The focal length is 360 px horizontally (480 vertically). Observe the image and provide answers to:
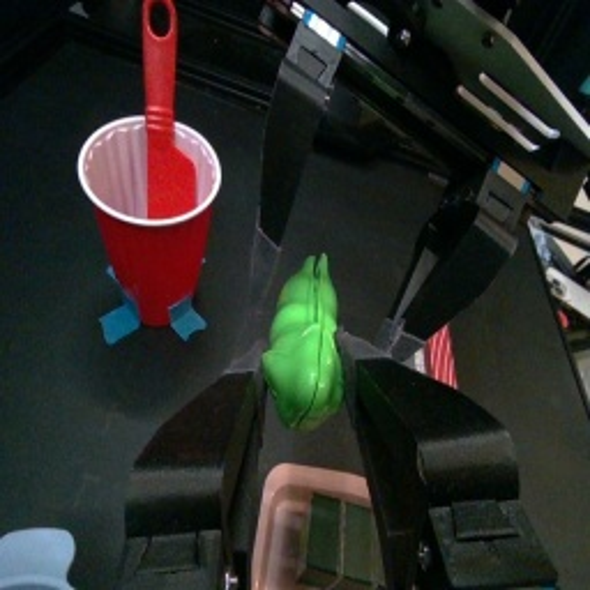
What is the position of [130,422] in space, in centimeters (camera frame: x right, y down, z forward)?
(-12.7, 7.2, 27.5)

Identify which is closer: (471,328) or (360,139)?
(471,328)

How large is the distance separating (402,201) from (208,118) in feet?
0.884

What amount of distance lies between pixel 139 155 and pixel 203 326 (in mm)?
120

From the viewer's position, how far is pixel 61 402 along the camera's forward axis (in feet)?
0.889

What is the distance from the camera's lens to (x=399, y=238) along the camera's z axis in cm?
44.6

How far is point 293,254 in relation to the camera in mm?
395

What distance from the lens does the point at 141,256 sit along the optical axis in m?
0.251

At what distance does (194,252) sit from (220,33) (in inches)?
15.80

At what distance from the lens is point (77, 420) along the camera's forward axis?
0.877 ft

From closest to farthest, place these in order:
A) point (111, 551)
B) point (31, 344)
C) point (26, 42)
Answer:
point (111, 551)
point (31, 344)
point (26, 42)

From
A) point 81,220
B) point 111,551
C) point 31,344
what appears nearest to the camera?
point 111,551

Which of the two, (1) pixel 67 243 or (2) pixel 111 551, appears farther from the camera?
(1) pixel 67 243

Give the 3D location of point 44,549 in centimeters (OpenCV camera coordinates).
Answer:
(-12.7, 9.6, 18.1)

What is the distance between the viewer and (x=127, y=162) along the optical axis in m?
0.267

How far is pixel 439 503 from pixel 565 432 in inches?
15.27

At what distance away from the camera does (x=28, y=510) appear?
0.771 ft

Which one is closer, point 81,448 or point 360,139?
point 81,448

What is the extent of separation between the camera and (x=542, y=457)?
0.342 m

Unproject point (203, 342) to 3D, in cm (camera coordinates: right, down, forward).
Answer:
(-8.2, 3.0, 32.1)

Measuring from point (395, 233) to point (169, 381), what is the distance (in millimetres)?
294

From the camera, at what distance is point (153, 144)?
246 millimetres

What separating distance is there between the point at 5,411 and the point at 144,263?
0.426 ft
